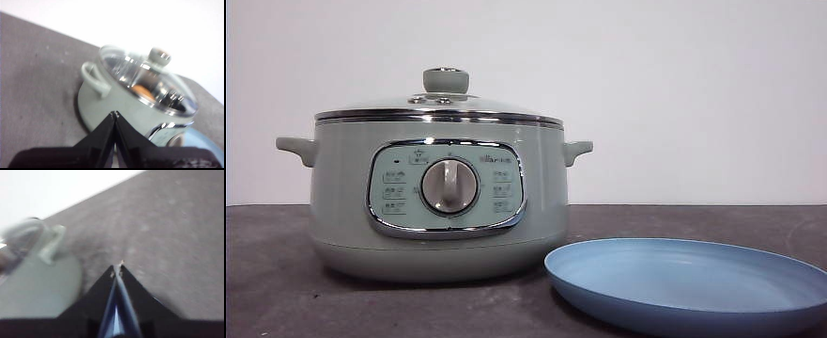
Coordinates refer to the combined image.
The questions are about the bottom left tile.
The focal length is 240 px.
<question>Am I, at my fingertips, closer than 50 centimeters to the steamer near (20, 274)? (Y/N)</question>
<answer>Y</answer>
